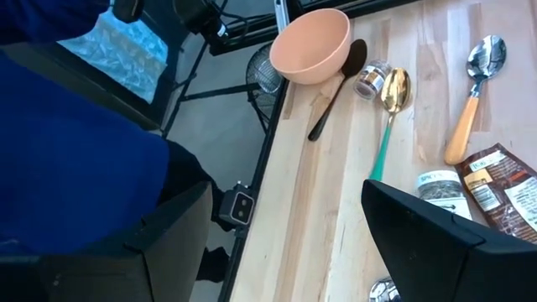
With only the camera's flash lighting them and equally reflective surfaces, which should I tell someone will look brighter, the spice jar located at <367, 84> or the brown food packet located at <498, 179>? The brown food packet.
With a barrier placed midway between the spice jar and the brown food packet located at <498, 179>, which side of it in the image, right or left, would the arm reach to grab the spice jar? Left.
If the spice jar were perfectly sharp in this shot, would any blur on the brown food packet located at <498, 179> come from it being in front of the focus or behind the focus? In front of the focus.
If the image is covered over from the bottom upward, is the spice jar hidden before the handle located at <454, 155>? No.
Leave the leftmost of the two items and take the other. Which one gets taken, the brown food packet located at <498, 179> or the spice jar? The brown food packet.
